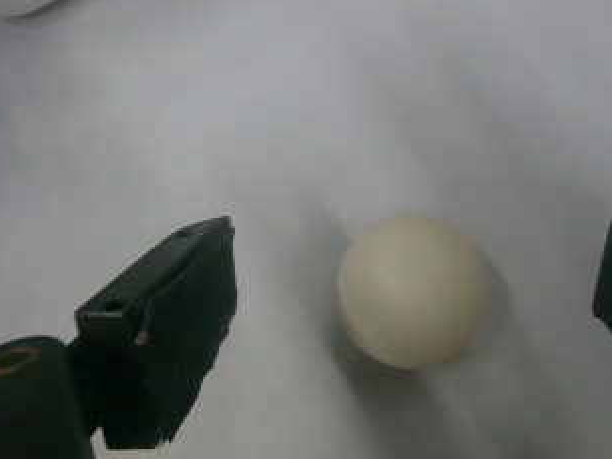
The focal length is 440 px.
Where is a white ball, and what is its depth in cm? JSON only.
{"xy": [410, 283], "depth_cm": 10.1}
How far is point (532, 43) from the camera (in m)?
0.158
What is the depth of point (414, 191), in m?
0.147
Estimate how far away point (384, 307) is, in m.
0.103
